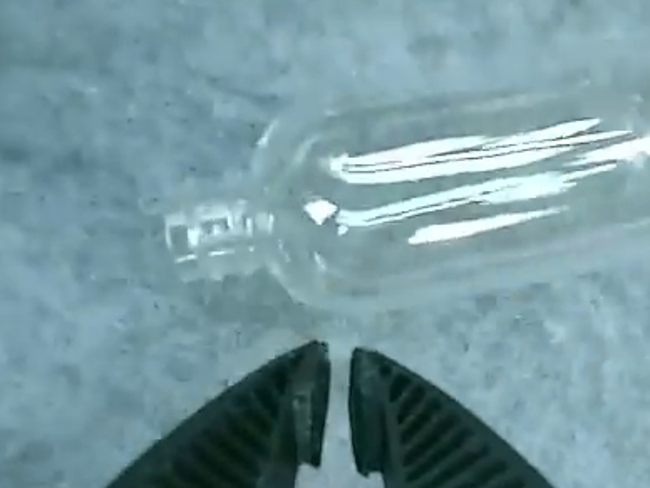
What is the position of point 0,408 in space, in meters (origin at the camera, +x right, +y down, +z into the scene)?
(-0.067, 0.034, 0.166)

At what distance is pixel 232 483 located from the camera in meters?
0.10

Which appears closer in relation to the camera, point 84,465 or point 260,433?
point 260,433

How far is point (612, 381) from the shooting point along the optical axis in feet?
0.57

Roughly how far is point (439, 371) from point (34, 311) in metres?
0.09

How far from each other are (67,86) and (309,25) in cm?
4.8

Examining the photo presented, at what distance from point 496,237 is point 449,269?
12 mm

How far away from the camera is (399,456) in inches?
4.11

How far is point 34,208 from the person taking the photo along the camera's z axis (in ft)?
0.51

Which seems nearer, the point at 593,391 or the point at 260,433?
the point at 260,433

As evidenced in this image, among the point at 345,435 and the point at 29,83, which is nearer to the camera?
the point at 29,83

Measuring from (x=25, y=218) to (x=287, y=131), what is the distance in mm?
54

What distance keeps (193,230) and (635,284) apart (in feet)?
0.33

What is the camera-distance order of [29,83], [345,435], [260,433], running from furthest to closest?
1. [345,435]
2. [29,83]
3. [260,433]

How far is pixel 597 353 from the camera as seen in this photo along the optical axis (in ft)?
0.56

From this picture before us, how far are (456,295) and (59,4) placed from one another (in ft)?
0.33

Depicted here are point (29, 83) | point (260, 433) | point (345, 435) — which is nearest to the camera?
point (260, 433)

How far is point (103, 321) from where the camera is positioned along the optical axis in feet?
0.53

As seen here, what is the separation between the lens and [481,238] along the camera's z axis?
16.3 cm

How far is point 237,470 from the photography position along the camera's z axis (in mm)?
98

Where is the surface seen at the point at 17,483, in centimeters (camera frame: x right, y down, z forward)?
(-6.5, 5.1, 17.0)

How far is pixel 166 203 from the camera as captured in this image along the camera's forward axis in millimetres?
157

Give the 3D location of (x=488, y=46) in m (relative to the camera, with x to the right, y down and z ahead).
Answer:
(0.034, -0.041, 0.154)
